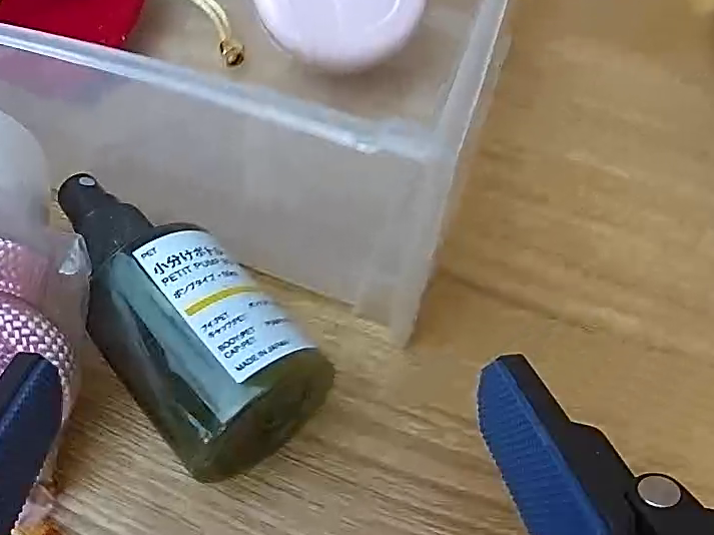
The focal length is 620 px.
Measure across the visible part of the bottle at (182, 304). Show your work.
Real size ≈ 3.8 cm
Edges: (112, 367), (233, 260)
Size in pixels = √((233 - 112)² + (367 - 260)²) = 162 px
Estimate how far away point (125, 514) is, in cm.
14.0
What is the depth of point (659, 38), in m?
0.246
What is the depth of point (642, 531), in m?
0.062
